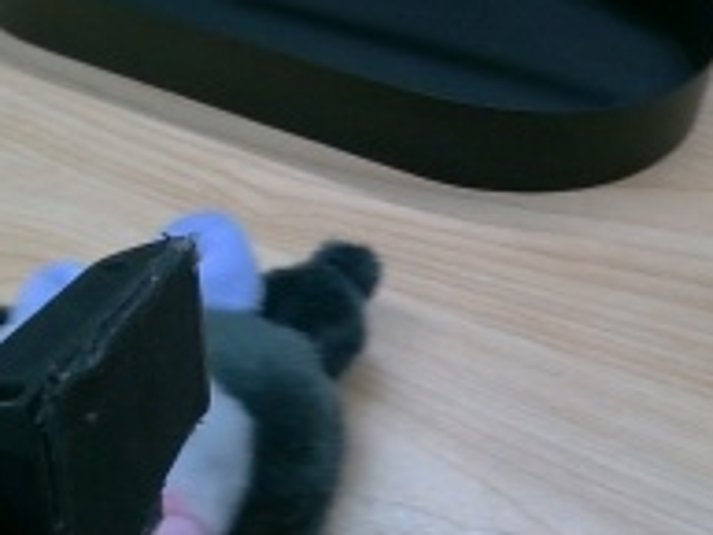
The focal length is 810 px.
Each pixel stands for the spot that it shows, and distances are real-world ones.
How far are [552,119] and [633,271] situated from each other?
4.8cm

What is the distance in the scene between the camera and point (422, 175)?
0.801 ft

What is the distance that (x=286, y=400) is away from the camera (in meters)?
0.132

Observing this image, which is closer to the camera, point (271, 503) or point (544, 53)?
point (271, 503)

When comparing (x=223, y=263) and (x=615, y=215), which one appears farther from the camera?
(x=615, y=215)

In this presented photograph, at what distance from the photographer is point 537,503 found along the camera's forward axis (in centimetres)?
16.8

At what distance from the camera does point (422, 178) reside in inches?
9.63

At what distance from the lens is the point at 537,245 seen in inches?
8.85

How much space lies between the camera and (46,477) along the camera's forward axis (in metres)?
0.067

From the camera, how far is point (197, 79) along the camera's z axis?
0.265 m

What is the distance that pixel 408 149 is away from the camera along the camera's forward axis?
0.240m

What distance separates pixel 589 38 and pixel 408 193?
11.7 cm

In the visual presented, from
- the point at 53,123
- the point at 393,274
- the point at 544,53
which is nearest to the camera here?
the point at 393,274

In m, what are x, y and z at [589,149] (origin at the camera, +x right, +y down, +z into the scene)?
(0.069, -0.035, 0.231)

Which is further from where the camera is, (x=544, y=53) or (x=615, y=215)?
(x=544, y=53)

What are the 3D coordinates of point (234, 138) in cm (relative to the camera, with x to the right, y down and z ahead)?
(-3.8, -4.1, 25.9)

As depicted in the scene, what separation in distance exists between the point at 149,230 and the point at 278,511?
0.120 m

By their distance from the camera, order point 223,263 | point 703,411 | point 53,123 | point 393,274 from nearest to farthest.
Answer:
point 223,263
point 703,411
point 393,274
point 53,123

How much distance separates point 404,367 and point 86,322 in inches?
4.88

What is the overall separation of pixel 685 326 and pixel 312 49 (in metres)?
0.165

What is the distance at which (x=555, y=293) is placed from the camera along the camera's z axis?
21.1 centimetres

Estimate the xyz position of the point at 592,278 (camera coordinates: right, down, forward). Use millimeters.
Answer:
(65, 3, 215)
